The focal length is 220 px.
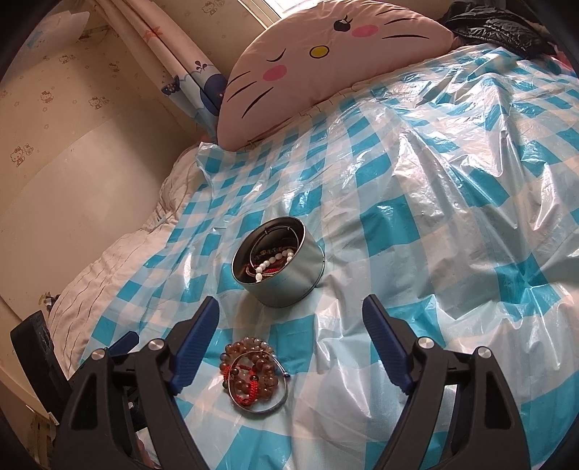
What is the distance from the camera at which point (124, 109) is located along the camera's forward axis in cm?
79.2

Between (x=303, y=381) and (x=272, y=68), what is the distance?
3.104 ft

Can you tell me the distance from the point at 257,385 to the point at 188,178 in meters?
0.791

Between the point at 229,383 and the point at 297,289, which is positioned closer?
the point at 229,383

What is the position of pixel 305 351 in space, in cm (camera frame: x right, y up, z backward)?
(1.3, -9.3, -17.3)

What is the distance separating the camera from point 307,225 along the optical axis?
30.2 centimetres

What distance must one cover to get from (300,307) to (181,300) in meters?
0.251

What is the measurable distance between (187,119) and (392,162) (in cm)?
130.5

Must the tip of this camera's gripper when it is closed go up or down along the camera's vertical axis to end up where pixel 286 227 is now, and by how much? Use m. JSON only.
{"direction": "up", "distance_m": 0.055}

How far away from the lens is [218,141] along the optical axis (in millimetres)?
886

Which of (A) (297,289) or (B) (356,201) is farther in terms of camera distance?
(B) (356,201)

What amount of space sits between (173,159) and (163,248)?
0.750m

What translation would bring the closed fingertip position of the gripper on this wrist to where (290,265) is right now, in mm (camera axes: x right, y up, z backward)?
(-1, 14, -81)

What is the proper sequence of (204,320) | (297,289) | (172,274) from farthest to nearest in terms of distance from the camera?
(172,274), (297,289), (204,320)

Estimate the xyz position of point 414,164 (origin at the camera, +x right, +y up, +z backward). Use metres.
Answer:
(0.142, 0.090, -0.218)

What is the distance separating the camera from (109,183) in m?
0.701

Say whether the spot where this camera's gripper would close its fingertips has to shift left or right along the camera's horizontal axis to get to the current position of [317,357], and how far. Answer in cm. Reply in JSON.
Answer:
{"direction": "right", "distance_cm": 2.0}

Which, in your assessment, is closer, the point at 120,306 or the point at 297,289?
the point at 297,289

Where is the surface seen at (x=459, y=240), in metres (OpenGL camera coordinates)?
(0.133, 0.001, -0.139)

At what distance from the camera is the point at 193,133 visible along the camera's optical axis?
116.6 centimetres

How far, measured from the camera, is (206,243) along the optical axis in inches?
17.65

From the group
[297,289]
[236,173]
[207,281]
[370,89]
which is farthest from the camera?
[236,173]

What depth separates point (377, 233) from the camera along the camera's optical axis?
21.0 centimetres

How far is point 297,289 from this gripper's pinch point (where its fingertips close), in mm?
97

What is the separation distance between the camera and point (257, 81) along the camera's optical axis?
707 millimetres

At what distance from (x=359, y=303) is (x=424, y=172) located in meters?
0.154

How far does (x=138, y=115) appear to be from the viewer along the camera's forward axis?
874 millimetres
